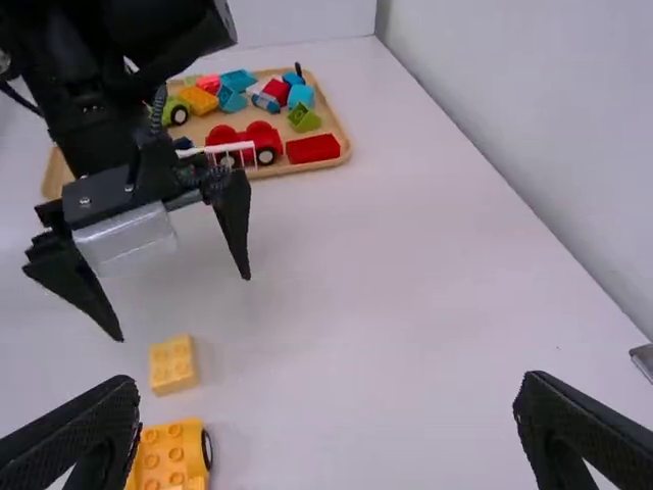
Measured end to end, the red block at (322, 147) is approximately 2.7 inches.
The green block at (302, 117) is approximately 1.6 inches in width.
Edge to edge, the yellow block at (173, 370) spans 1.4 inches.
